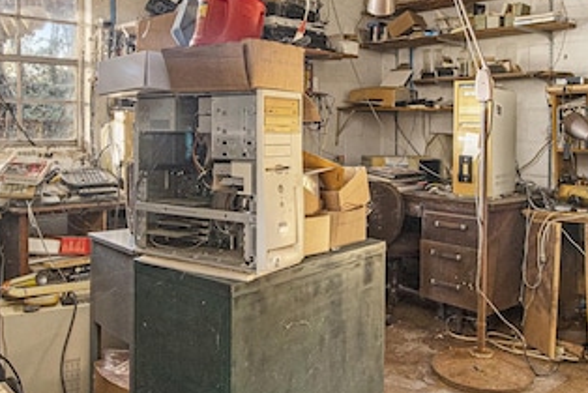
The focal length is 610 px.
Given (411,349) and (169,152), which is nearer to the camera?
(169,152)

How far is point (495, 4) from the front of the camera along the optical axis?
4392mm

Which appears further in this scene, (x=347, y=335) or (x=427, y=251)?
(x=427, y=251)

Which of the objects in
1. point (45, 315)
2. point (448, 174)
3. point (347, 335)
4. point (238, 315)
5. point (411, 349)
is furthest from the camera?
point (448, 174)

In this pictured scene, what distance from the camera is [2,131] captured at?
3.48 metres

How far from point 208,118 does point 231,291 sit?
1.85ft

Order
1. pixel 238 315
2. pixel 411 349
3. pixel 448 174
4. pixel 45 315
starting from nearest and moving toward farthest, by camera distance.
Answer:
1. pixel 238 315
2. pixel 45 315
3. pixel 411 349
4. pixel 448 174

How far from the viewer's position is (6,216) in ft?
10.3

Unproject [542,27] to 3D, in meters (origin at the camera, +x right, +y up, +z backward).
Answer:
(1.66, 1.13, -3.98)

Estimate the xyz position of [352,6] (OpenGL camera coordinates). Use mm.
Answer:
(504, 1604, -5103)

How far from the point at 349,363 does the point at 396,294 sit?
7.73 feet

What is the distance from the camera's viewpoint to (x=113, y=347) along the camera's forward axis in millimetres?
2719

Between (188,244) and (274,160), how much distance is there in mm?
470

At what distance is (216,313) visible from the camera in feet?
5.37

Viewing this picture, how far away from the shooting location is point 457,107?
149 inches

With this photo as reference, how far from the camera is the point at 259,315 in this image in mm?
1671

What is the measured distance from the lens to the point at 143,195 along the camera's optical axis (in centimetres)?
202

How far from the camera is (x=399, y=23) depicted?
4.66 metres

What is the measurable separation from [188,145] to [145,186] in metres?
0.23

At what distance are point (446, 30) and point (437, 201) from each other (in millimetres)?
1449

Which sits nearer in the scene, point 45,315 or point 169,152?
point 169,152

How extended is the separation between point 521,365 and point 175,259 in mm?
2200

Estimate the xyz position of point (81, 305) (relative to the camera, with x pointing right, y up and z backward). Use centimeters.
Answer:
(-92, -47, -268)
